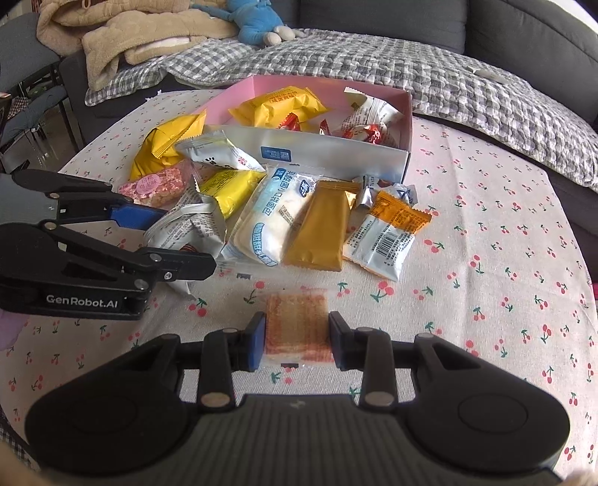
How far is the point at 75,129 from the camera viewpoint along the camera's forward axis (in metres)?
0.99

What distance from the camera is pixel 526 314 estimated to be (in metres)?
0.16

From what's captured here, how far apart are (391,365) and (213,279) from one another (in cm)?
15.0

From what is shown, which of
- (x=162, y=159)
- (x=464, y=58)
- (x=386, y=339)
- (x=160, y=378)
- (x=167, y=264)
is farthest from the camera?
(x=464, y=58)

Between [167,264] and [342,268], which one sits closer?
[167,264]

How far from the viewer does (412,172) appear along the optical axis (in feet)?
0.89

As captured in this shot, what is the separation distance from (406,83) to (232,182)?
0.34 metres

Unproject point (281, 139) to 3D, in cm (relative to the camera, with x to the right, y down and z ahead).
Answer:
(-1.4, -10.7, 24.6)

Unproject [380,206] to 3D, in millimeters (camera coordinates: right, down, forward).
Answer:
(68, -39, 218)

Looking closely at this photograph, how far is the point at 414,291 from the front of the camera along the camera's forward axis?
0.18 m

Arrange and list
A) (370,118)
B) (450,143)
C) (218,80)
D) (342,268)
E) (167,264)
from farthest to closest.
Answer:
(218,80)
(450,143)
(370,118)
(342,268)
(167,264)

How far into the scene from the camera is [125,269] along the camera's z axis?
0.379 feet

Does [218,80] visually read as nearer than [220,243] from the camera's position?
No

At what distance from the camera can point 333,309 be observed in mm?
178

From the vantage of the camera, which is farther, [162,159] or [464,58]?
[464,58]

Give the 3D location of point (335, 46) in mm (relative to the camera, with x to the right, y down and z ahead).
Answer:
(84, -448, 474)

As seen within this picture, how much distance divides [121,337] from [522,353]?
292mm

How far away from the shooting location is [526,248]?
0.672 ft

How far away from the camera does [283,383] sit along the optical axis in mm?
148

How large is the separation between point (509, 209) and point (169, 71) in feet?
2.18

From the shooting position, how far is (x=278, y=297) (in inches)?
5.79

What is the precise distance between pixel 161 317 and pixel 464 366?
0.18 meters

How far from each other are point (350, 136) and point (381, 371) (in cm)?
24.8
